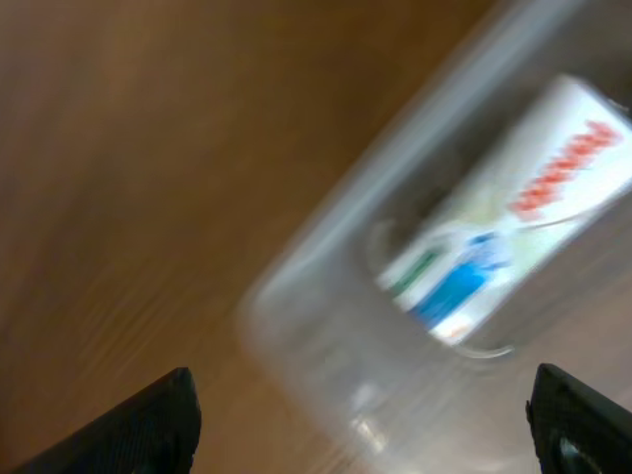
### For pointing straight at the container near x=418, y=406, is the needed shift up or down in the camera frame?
Down.

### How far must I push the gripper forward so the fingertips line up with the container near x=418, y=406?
Around 11.8 centimeters.

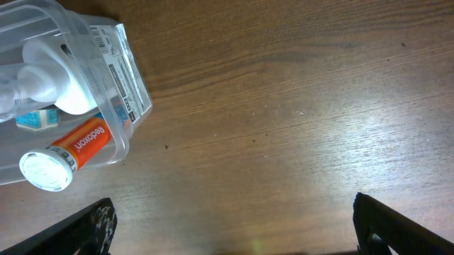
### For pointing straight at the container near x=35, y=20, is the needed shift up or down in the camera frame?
Up.

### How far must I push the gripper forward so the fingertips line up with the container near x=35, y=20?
Around 11.1 centimeters.

